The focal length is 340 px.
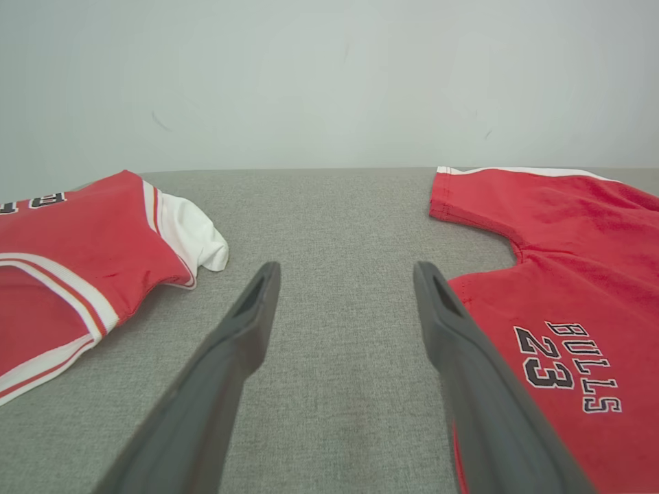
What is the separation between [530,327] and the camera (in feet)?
0.654

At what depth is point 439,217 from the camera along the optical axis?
301 millimetres

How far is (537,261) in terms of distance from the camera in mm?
246

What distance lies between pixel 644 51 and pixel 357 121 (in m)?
0.495

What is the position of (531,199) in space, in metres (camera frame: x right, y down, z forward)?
(0.201, -0.047, 0.324)

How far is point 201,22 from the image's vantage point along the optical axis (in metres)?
0.470

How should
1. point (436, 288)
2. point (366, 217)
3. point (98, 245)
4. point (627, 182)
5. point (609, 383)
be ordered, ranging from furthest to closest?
point (627, 182) → point (366, 217) → point (98, 245) → point (609, 383) → point (436, 288)

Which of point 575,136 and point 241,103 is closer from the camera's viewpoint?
point 241,103

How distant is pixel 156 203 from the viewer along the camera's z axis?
0.873ft

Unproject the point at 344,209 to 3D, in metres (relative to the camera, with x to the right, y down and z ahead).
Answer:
(0.014, -0.036, 0.325)

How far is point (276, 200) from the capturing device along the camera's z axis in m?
0.346

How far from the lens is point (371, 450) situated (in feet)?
0.543

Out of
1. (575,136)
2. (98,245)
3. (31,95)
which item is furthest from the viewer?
(575,136)

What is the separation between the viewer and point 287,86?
1.717 feet

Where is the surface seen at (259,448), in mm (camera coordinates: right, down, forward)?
(-35, 99, 167)

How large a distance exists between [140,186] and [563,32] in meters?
0.631

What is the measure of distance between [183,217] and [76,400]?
0.135m

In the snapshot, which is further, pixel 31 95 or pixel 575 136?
pixel 575 136

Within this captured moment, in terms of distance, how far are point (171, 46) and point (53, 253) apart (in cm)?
41.1

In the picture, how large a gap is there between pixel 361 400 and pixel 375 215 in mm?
178

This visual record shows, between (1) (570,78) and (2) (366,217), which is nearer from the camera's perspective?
(2) (366,217)

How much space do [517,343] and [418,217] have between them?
0.152 m

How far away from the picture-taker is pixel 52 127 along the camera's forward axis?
54.2 centimetres
